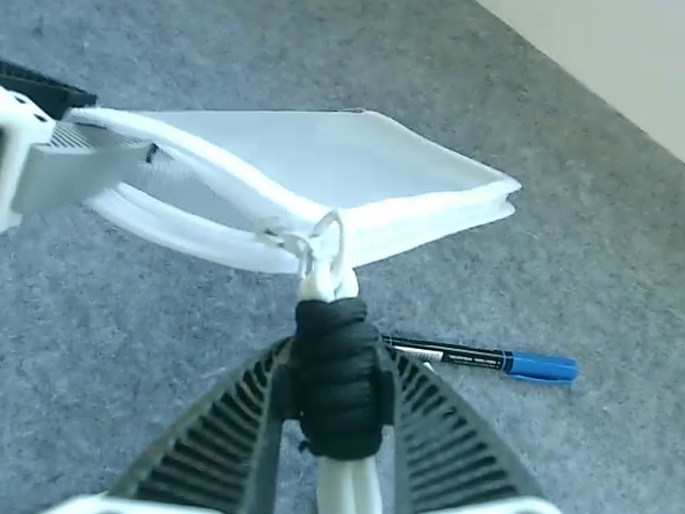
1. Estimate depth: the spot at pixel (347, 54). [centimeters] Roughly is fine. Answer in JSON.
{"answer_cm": 42}
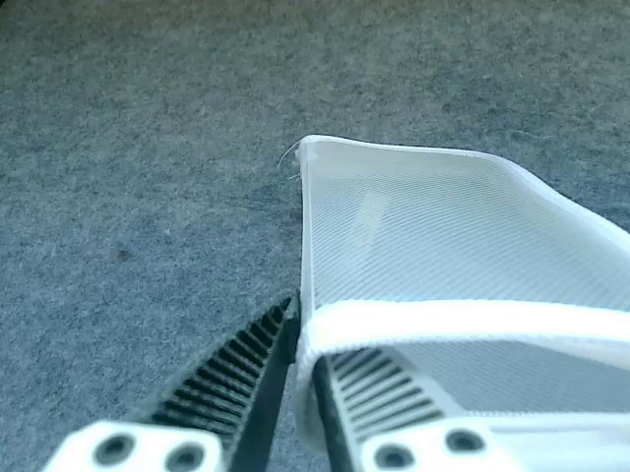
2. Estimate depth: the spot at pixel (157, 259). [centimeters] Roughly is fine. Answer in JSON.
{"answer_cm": 30}
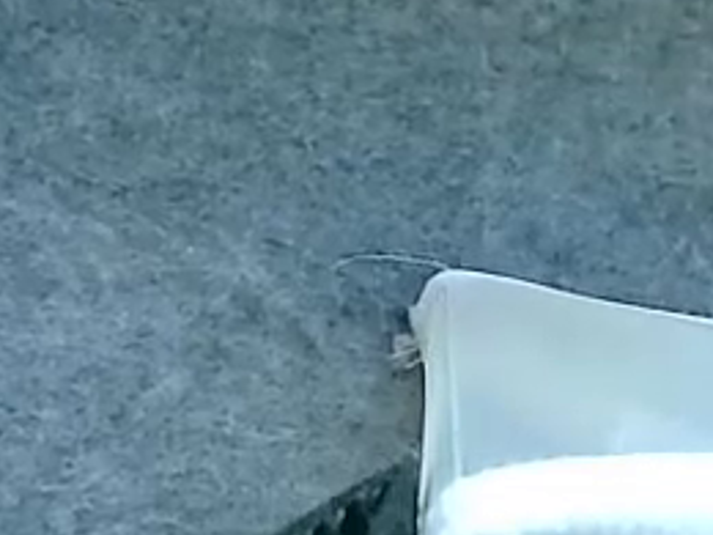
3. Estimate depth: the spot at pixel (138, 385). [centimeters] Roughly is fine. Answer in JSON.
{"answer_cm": 29}
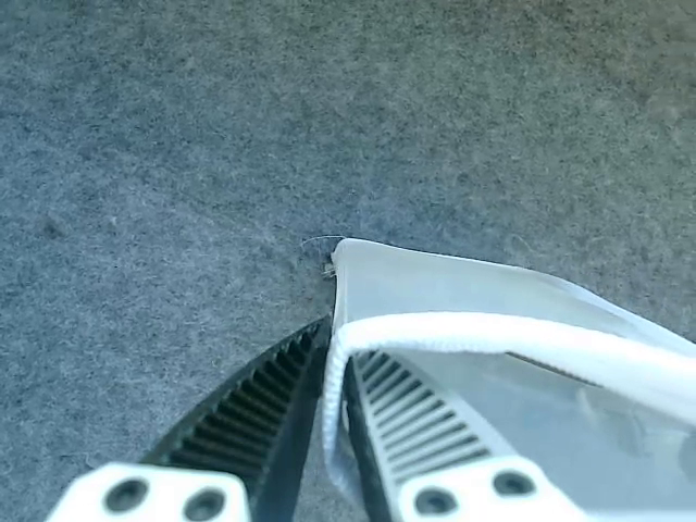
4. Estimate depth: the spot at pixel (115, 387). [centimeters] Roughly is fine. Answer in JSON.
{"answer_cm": 27}
